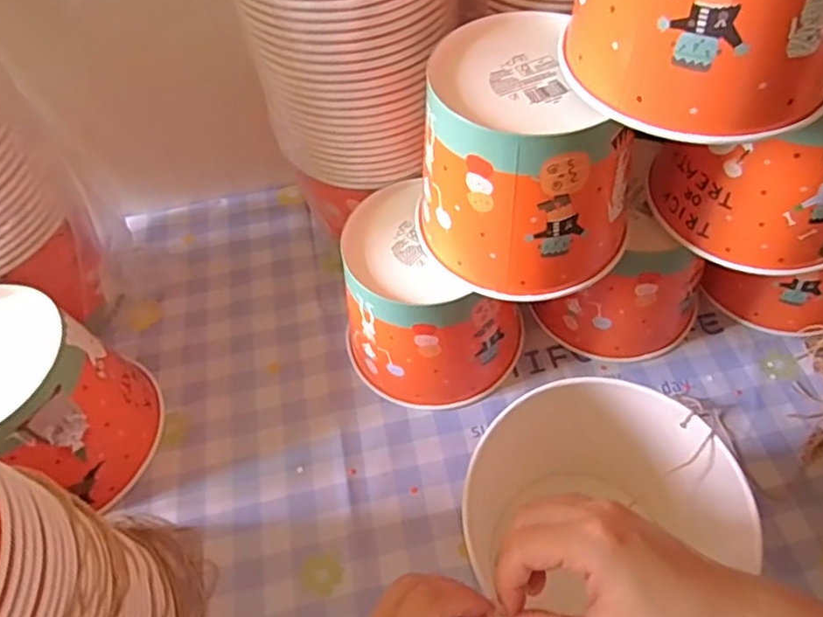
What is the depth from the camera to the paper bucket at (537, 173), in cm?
42.7
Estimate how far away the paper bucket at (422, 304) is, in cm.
51.5
